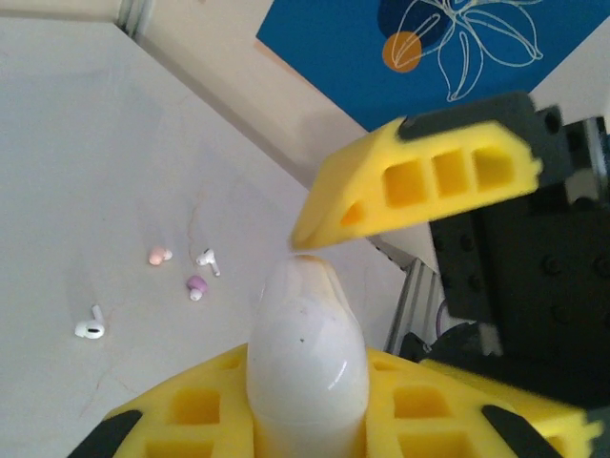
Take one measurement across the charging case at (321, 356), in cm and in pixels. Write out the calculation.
Physical size ≈ 2.1 cm
Edge pixels: (247, 356), (366, 356)
Size in pixels = 366 − 247 = 119 px
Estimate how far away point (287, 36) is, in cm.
65.2
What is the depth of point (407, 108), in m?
0.628
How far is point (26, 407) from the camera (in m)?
0.260
